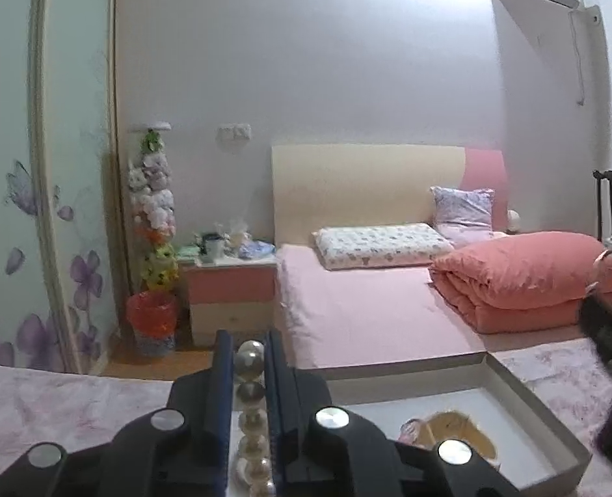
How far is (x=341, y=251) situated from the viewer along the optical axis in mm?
1861

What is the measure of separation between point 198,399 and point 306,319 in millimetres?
1274

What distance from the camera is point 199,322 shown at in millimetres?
1982

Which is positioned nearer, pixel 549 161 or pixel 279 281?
pixel 279 281

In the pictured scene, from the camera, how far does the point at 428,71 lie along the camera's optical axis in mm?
2199

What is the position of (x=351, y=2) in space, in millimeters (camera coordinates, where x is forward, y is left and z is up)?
(2060, -320, 1459)

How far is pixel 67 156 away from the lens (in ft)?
4.79

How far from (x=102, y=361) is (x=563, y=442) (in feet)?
6.36

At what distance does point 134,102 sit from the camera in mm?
2020

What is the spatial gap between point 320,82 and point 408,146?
61.5 centimetres

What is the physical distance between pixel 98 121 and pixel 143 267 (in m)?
0.82

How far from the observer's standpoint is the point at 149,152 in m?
1.92

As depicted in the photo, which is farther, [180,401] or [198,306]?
[198,306]

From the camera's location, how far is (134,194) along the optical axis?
1.95 metres

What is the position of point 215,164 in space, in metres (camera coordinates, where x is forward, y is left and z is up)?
(2.157, 0.498, 0.468)

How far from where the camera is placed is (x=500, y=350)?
1093 millimetres

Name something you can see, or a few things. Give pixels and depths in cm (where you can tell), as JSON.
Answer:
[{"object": "pearl bracelet", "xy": [260, 445]}, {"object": "nightstand", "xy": [231, 289], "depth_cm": 195.4}, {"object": "shallow grey tray", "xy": [556, 445], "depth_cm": 27.4}]

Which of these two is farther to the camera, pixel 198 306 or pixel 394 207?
pixel 394 207
